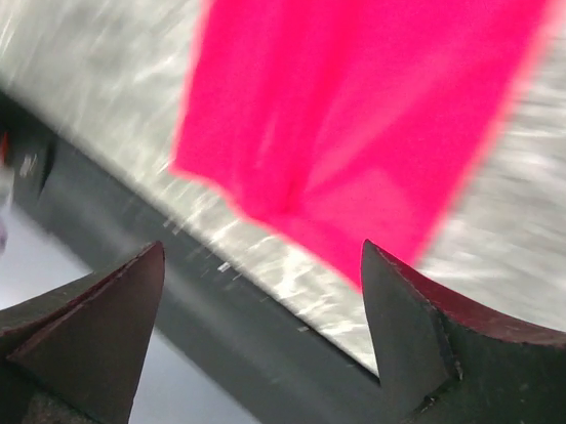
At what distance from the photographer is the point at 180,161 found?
0.973 feet

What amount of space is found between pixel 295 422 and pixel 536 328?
30.3cm

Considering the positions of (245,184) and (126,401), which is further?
(245,184)

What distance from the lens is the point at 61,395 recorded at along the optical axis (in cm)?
7.9

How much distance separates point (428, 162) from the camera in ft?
0.744

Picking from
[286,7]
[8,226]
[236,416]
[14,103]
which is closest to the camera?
[286,7]

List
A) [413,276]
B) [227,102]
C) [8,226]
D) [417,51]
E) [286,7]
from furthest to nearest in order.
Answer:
[8,226] → [227,102] → [286,7] → [417,51] → [413,276]

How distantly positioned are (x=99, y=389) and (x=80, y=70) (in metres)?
0.324

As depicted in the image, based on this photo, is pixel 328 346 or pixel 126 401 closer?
pixel 126 401

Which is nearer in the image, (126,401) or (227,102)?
(126,401)

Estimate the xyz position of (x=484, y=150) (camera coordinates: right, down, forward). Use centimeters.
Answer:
(10.8, -3.3, 21.6)

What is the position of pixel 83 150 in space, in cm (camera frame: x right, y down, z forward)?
(-18.5, -5.8, 36.8)

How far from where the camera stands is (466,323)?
3.01 inches

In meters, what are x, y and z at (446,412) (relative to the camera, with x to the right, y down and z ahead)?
(0.030, 0.037, 0.075)

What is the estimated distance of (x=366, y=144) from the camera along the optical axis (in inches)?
9.40

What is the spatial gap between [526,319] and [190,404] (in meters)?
0.312

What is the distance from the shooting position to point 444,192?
22.8 cm

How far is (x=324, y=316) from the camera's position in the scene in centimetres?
29.6

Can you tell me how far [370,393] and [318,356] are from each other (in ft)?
0.146

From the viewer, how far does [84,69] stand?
338mm

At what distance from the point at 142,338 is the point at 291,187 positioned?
159 mm

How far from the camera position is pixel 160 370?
1.334 ft

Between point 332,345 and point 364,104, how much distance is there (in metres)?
0.175
